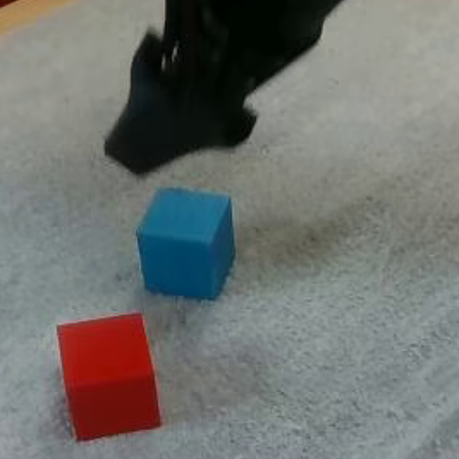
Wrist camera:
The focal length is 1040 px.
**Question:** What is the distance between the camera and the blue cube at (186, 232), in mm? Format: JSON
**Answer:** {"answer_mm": 519}

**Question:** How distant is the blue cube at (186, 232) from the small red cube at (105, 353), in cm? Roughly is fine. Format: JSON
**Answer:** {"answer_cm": 8}

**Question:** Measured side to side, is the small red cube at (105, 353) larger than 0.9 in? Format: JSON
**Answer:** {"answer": true}

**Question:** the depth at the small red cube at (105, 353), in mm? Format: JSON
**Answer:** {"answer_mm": 468}

